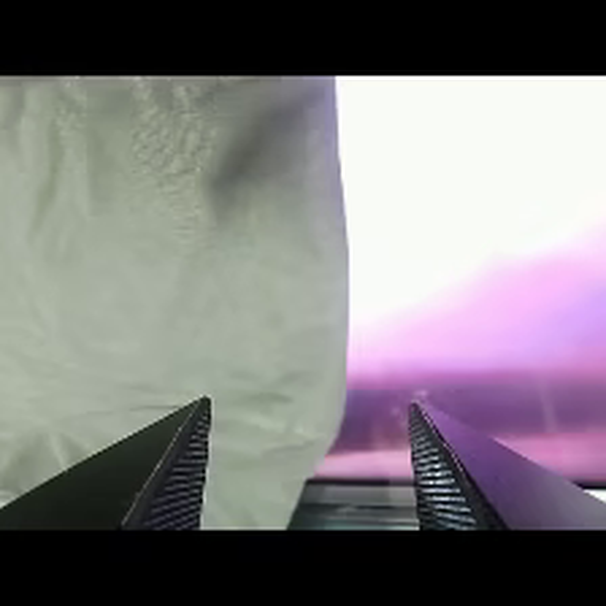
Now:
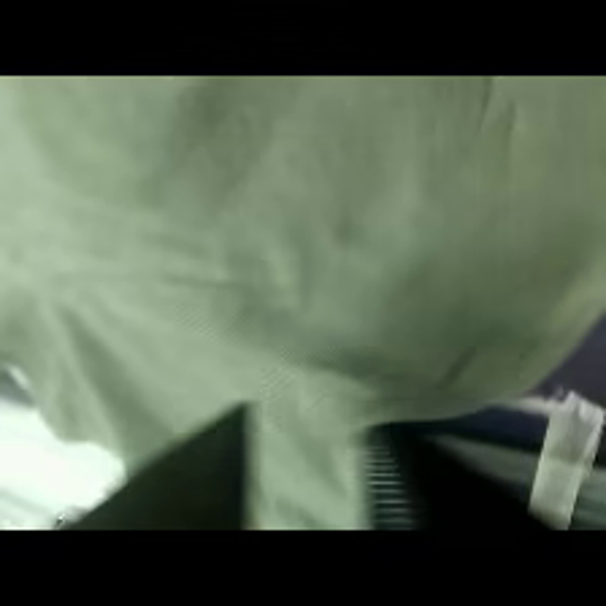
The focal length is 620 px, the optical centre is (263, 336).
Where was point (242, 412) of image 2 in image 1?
on the gripper
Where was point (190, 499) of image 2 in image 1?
on the gripper
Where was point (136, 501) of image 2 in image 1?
on the gripper
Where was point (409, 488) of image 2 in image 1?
on the gripper
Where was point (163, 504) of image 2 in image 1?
on the gripper
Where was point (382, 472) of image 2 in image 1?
on the gripper
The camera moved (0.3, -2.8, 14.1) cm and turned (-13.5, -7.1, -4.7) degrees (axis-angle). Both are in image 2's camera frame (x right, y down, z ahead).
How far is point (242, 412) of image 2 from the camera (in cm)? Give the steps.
Same point in image 1: it moves with the camera, so can't triangulate
Estimated depth ≈ 16.1 cm
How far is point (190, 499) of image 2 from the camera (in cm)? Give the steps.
Same point in image 1: it moves with the camera, so can't triangulate
Estimated depth ≈ 11.2 cm
